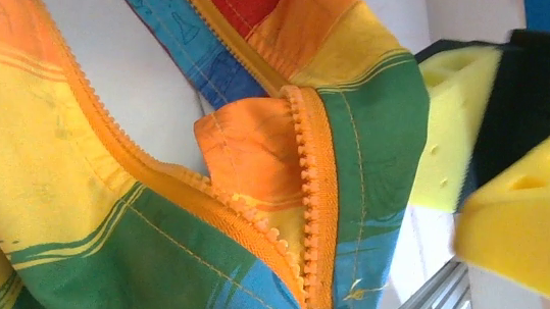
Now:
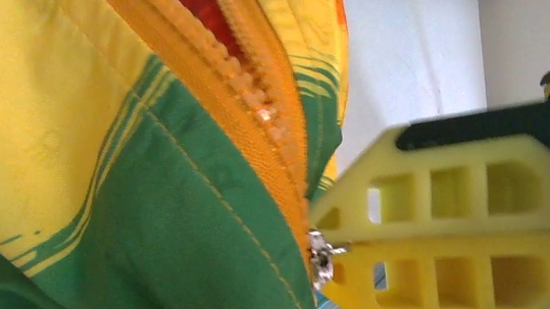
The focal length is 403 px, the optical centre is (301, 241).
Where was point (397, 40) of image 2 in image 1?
hidden
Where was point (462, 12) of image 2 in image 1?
hidden
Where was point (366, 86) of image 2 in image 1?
hidden
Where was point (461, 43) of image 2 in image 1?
hidden
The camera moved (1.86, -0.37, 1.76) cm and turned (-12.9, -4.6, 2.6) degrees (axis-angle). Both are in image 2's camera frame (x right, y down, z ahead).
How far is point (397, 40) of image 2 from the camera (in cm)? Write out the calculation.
Match in image 1: hidden, so can't triangulate
Depth ≈ 35.9 cm
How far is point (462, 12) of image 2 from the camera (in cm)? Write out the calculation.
Match in image 1: hidden, so can't triangulate
Depth ≈ 49.4 cm
